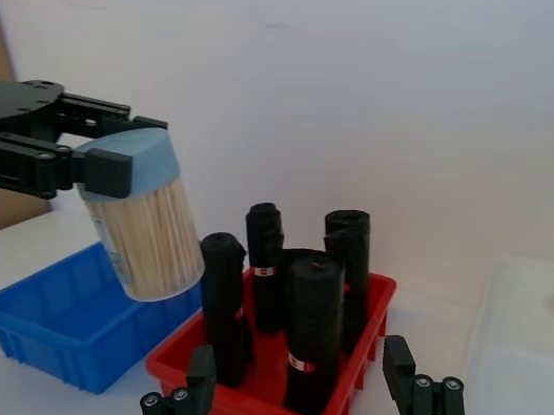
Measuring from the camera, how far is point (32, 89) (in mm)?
217

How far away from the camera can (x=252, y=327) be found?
0.507 metres

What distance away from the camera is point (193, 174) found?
2.313 feet

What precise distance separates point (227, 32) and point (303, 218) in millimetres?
285

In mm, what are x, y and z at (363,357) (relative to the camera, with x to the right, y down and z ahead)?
(78, 136, 366)

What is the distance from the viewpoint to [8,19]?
2.616 ft

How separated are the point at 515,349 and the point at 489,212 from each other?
159mm

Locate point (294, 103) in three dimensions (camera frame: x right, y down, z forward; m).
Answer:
(0.025, -0.142, 0.570)

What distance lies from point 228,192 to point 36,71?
46.7 centimetres

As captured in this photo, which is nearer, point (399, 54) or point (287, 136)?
point (399, 54)

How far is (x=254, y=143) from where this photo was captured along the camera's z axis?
624mm

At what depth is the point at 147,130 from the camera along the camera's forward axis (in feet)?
0.698

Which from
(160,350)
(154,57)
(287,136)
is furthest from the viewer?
(154,57)

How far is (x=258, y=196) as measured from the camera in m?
0.655

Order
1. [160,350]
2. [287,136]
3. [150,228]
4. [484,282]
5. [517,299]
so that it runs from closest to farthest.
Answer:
[150,228], [160,350], [517,299], [484,282], [287,136]

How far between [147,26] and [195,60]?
0.099 meters

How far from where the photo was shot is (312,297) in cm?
31.9

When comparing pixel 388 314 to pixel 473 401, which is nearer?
pixel 473 401

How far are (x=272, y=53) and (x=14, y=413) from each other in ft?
1.676

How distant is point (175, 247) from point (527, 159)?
41.5 centimetres

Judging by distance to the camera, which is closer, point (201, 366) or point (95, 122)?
point (201, 366)

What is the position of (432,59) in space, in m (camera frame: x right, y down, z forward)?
(0.176, -0.168, 0.468)

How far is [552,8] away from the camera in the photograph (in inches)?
15.77
